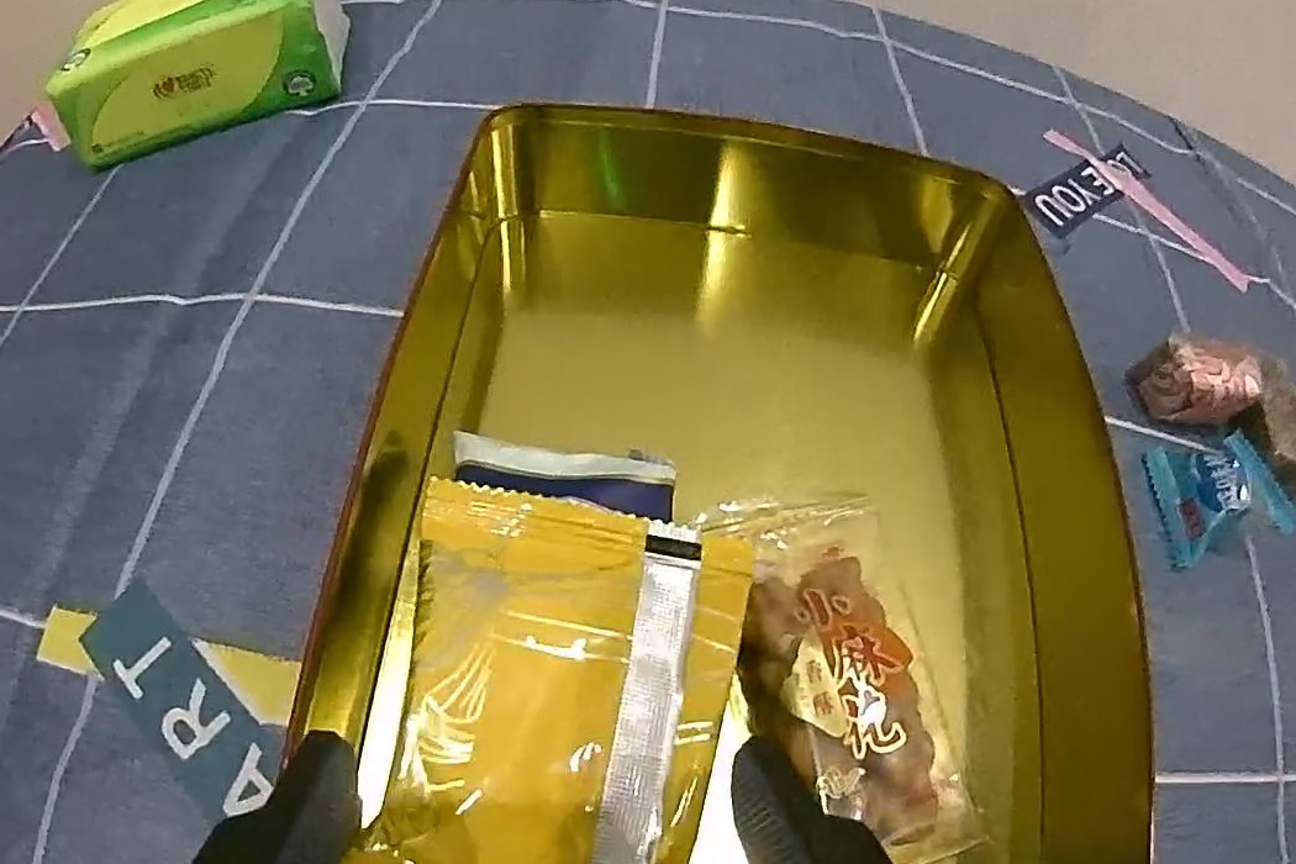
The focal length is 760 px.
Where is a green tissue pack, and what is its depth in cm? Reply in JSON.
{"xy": [228, 42], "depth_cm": 25.5}
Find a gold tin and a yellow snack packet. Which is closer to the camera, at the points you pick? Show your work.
Gold tin: pixel (756, 304), depth ≈ 23.0 cm
Yellow snack packet: pixel (578, 638), depth ≈ 14.6 cm
Depths: 14.6 < 23.0
Closer: yellow snack packet
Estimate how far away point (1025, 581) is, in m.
0.18
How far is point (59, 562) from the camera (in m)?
0.20
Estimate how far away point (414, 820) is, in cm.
12.9
